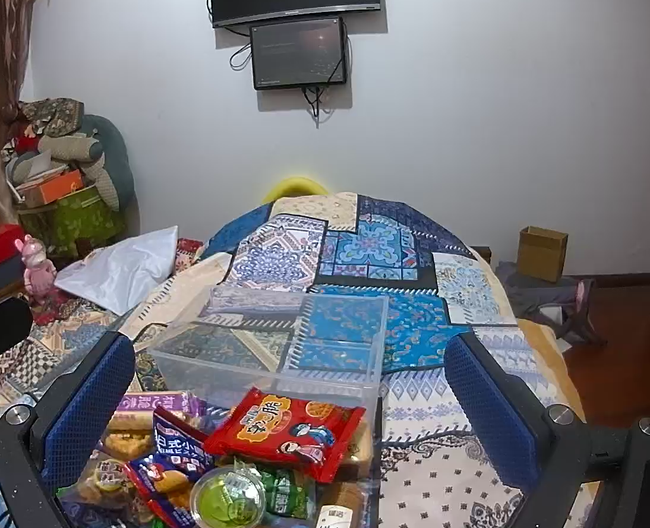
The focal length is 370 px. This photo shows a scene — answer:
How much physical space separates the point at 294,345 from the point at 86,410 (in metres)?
0.427

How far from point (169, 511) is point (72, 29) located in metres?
2.273

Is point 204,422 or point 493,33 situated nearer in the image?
point 204,422

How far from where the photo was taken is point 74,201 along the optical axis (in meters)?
1.397

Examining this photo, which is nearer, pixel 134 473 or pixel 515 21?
pixel 134 473

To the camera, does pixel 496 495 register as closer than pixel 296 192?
Yes

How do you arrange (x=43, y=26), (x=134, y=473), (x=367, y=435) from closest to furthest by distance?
(x=134, y=473) < (x=367, y=435) < (x=43, y=26)

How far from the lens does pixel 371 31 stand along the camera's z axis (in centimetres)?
128.0

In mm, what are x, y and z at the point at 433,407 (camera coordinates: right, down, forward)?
(125, 163, 383)

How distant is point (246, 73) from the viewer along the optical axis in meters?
1.428

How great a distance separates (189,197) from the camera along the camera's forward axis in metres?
1.720

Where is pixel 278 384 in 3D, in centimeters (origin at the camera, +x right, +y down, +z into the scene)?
(-4.3, 11.8, 34.5)

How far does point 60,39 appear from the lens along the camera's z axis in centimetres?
140.2

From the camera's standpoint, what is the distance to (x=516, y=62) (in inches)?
48.56

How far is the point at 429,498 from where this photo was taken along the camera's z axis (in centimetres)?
26.1

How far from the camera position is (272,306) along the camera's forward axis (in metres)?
0.574

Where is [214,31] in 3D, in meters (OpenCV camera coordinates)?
(-0.475, -1.035, 1.352)

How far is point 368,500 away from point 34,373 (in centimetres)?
75.0

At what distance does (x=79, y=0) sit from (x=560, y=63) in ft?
8.122

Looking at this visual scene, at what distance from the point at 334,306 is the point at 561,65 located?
1.517 meters

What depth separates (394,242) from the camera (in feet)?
2.496

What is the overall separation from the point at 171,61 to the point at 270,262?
52.29 inches

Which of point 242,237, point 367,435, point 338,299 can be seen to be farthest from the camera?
point 242,237
